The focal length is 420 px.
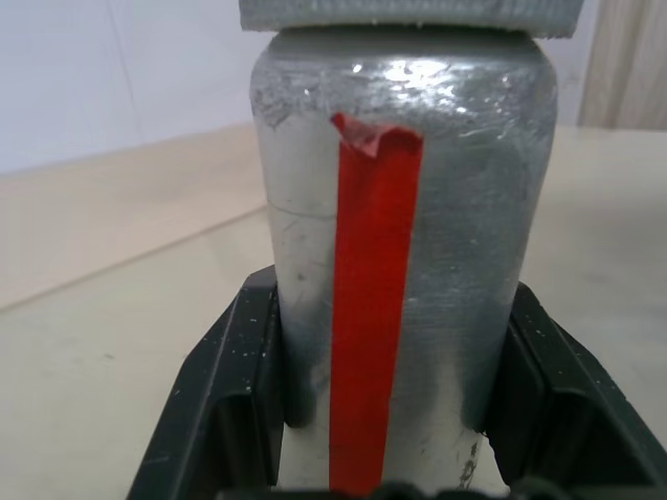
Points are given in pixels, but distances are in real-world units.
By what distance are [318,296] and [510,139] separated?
0.035 metres

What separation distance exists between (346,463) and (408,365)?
0.074 ft

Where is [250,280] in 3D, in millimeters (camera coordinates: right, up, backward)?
(-16, -6, -78)

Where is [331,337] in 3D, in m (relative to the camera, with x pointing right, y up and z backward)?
(0.000, -0.013, -0.061)

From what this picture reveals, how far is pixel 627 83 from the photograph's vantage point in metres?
0.849

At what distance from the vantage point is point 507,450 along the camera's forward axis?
6.7cm

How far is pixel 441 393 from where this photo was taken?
0.065 m

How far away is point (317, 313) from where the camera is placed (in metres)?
0.063

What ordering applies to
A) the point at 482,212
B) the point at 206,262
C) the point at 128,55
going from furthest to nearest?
the point at 128,55 > the point at 206,262 > the point at 482,212

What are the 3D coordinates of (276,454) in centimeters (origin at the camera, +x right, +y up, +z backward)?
(-0.9, -3.4, -6.8)

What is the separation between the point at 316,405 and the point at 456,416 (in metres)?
0.024

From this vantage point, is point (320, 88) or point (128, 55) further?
point (128, 55)

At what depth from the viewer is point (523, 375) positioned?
0.208 feet

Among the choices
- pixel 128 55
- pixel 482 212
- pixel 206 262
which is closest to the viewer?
pixel 482 212

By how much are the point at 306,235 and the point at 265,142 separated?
0.052 ft

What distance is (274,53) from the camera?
61 mm

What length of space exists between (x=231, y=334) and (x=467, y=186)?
0.043 m

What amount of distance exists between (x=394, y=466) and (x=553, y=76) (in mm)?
67

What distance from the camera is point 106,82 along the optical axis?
0.563 meters

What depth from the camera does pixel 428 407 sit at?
0.066m

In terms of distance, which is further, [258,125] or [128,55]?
[128,55]

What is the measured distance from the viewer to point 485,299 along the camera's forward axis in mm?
60

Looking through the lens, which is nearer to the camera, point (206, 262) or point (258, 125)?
point (258, 125)
